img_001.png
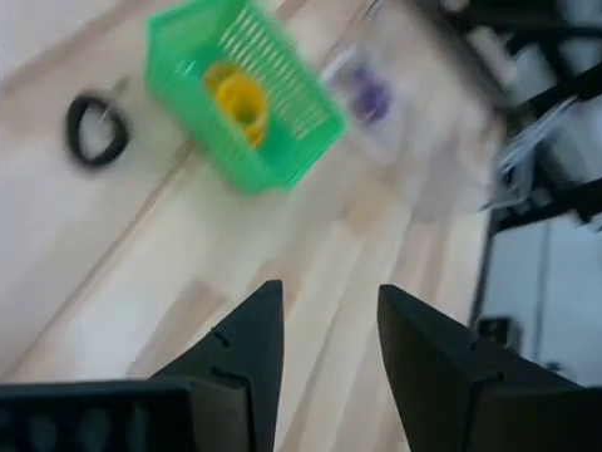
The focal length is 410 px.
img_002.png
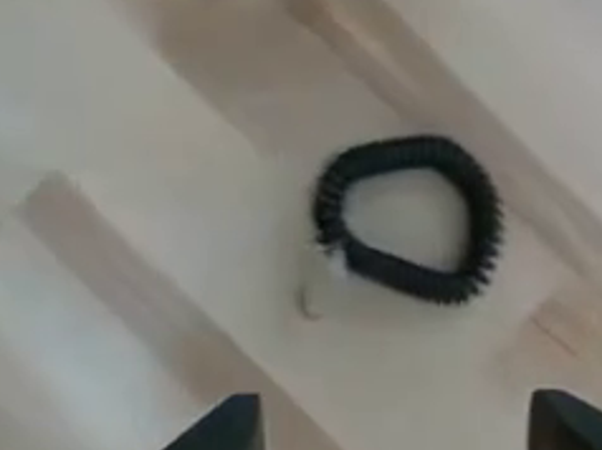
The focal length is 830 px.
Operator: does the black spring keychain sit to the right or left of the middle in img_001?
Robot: left
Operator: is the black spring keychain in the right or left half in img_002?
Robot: right
